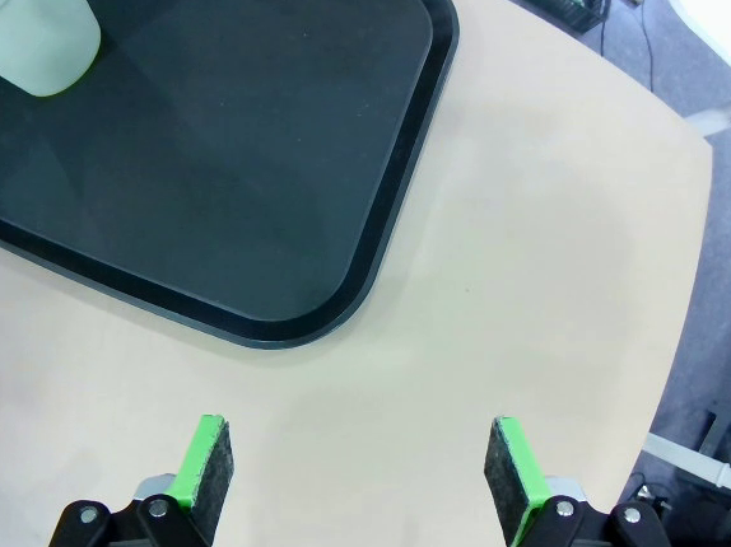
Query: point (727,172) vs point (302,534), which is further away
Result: point (727,172)
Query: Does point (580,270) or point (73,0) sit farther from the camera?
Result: point (580,270)
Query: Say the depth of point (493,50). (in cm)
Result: 28.1
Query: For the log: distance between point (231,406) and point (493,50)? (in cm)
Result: 28.5
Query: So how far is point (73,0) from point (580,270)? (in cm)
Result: 35.5
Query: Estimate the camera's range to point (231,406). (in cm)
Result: 25.1
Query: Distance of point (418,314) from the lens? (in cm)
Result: 27.0
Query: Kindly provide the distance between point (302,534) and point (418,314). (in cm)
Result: 15.8
